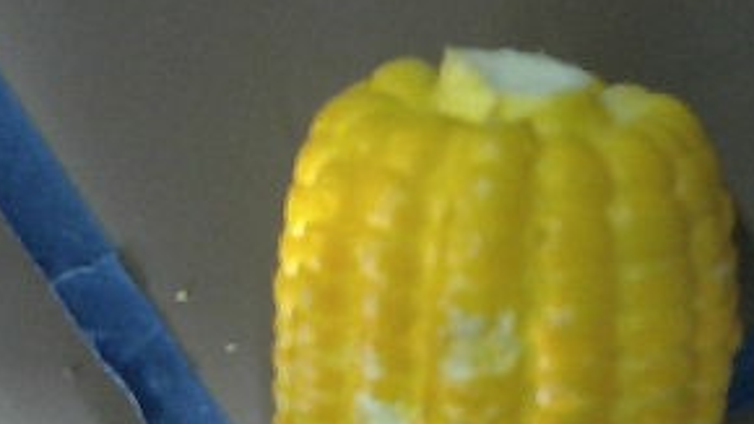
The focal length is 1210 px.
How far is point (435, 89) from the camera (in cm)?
12.9
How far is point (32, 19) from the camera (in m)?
0.16
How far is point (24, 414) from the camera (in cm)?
16.6
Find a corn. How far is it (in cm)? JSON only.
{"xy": [508, 271], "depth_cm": 11.4}
